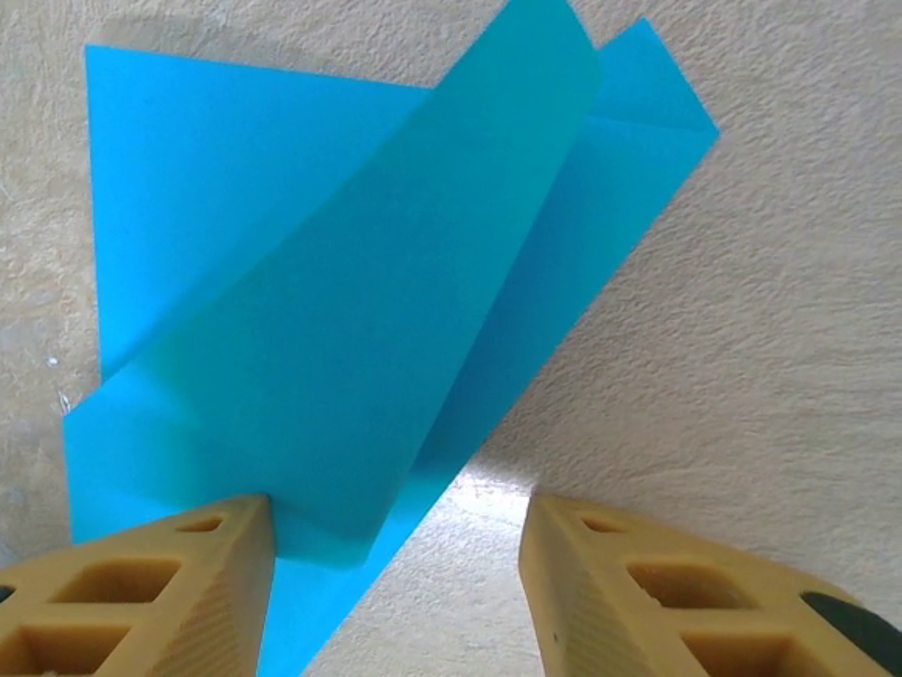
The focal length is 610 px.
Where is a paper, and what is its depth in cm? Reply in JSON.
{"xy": [216, 157], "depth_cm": 8.5}
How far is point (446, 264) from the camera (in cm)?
7.7
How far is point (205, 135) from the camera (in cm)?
8.4
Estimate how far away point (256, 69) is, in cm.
8.1
